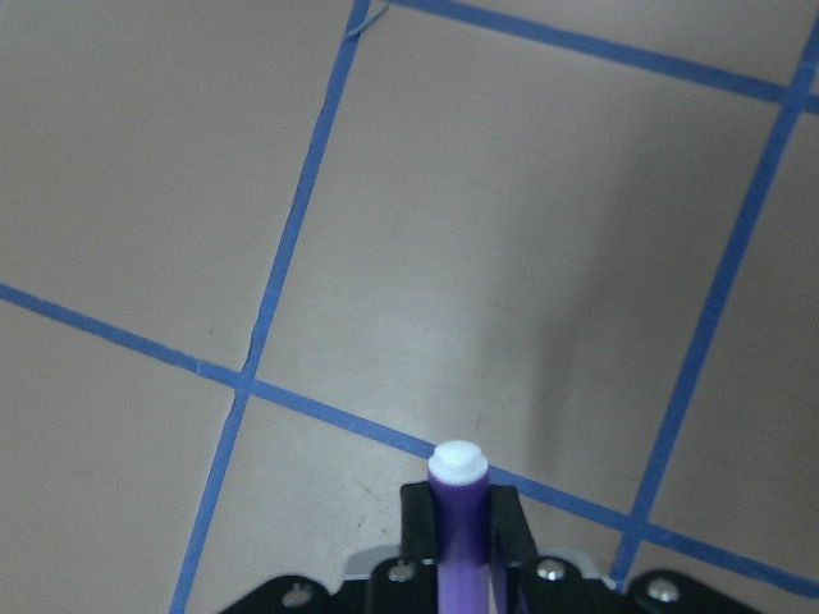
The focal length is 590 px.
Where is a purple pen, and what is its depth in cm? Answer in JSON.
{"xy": [458, 467], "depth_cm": 14.7}
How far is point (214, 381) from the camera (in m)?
0.39
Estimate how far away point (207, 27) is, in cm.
39.0
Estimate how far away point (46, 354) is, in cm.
40.7
